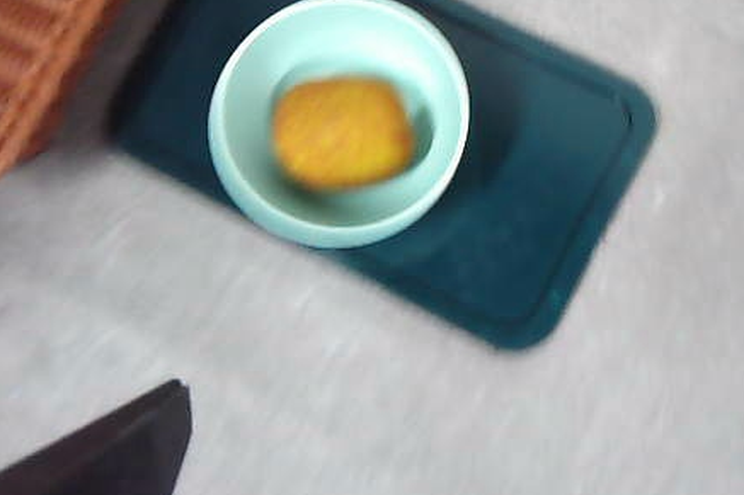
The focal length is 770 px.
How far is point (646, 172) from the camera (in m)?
0.41
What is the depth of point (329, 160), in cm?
37.4
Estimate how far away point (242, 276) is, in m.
0.41
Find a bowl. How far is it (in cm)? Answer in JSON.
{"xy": [339, 216], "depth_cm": 37.4}
